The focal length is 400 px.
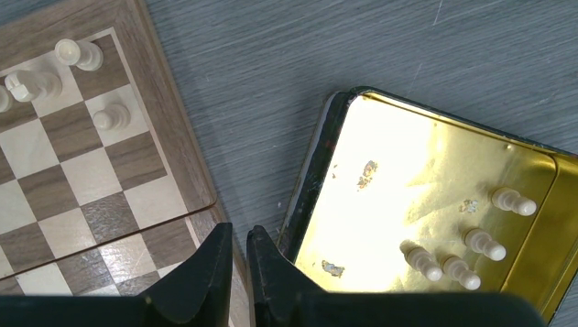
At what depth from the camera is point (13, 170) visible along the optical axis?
0.231 m

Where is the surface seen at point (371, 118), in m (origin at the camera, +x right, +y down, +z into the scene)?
(0.054, -0.029, 0.273)

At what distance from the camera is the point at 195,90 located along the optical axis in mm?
261

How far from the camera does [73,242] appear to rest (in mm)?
243

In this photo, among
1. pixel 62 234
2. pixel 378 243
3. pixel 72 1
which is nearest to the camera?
pixel 72 1

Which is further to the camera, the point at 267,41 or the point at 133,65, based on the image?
the point at 267,41

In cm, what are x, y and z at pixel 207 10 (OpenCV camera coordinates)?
(-5.2, -9.7, 25.3)

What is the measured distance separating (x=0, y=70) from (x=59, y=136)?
0.051 metres

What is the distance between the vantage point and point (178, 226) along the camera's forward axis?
248mm

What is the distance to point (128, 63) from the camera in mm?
229

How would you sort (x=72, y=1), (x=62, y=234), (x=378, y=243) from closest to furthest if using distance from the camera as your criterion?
(x=72, y=1), (x=62, y=234), (x=378, y=243)

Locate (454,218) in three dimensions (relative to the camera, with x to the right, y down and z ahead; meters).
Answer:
(0.117, 0.039, 0.293)

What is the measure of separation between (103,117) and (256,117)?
97 millimetres

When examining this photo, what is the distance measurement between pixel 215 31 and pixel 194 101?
46mm

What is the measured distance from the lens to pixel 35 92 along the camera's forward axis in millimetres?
197

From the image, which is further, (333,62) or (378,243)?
(378,243)

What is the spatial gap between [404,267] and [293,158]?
115 mm

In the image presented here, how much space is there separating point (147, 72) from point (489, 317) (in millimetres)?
231

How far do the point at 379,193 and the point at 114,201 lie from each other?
0.178 m

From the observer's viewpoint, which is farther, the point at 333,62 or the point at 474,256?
the point at 474,256

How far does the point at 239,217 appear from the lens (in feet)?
0.915

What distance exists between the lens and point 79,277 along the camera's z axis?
0.247 m

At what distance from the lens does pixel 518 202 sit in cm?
27.0
